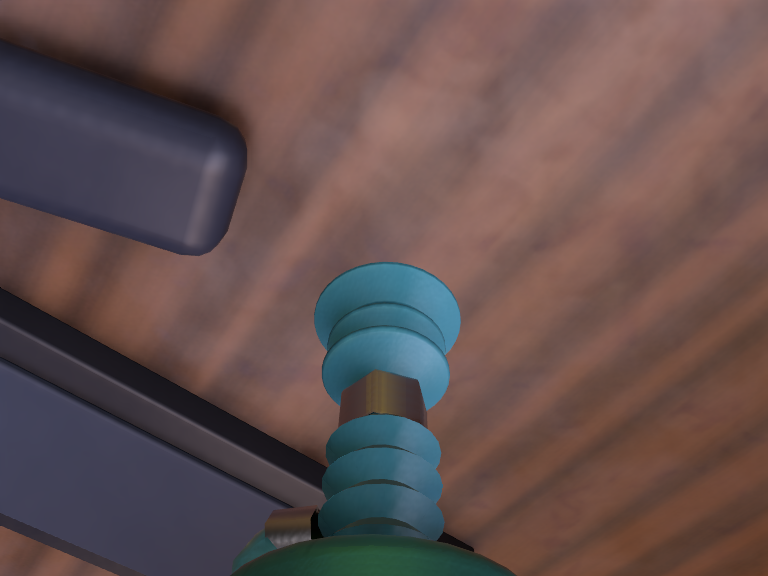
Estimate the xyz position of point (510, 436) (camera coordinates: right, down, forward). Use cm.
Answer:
(6.7, 7.8, 38.6)

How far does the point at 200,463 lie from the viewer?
0.372 m

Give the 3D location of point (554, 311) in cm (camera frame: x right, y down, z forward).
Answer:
(7.8, 1.1, 33.4)

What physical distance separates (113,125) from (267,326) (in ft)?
0.406

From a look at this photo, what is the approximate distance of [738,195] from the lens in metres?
0.295

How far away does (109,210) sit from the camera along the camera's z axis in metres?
0.271

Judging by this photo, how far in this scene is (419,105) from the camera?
275 millimetres

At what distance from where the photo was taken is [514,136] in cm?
28.1

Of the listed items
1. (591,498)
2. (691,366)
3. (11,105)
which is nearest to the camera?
(11,105)

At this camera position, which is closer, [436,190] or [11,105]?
[11,105]

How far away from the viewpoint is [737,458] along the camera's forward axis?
392 millimetres

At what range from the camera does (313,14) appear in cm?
25.5

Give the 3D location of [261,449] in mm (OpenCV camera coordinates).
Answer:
(-63, 84, 378)

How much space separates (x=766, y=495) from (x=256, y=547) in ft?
1.324

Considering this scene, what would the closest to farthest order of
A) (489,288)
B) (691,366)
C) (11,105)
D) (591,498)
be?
1. (11,105)
2. (489,288)
3. (691,366)
4. (591,498)

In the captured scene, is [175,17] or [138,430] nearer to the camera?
[175,17]

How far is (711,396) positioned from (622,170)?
143 millimetres

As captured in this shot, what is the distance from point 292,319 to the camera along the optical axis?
340mm

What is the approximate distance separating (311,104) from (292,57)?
1.9 centimetres

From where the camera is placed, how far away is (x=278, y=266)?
0.322 m

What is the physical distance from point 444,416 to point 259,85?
193mm

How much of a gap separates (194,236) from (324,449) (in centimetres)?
16.4

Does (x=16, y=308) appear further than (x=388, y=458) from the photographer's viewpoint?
Yes
